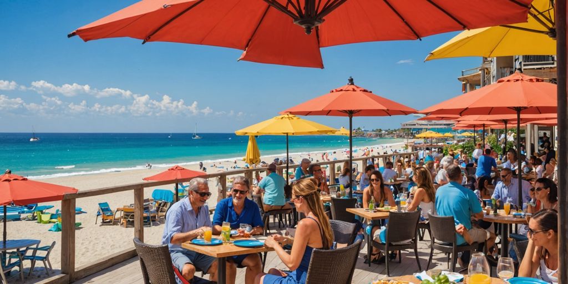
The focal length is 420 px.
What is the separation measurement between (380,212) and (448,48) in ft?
7.41

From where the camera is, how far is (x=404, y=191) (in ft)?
31.7

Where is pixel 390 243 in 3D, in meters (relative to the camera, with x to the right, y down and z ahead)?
(1.33, 1.26, 5.24)

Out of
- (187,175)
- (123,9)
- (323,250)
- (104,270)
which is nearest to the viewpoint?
(123,9)

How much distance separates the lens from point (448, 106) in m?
5.28

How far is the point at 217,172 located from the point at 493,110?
509 cm

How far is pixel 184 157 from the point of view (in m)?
60.9

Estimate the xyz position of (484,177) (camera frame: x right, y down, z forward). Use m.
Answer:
(3.54, 0.62, 7.42)

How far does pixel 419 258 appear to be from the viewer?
231 inches

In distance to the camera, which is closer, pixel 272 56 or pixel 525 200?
pixel 272 56

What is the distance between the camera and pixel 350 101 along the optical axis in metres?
6.38

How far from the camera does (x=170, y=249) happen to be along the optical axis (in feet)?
14.4

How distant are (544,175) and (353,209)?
529 centimetres

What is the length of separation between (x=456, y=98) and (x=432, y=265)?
2272 millimetres

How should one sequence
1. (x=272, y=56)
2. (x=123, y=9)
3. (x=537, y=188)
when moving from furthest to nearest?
1. (x=537, y=188)
2. (x=272, y=56)
3. (x=123, y=9)

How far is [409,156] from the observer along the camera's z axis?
17562mm

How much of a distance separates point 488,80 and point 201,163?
2483 centimetres

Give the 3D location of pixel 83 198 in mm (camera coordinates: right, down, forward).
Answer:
(-10109, 2866, 21203)

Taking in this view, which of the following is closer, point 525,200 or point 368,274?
point 368,274

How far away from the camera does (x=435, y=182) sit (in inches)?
382

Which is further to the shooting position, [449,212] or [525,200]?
[525,200]

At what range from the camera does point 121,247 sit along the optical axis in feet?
34.9

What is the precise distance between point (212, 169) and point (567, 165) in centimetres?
3910
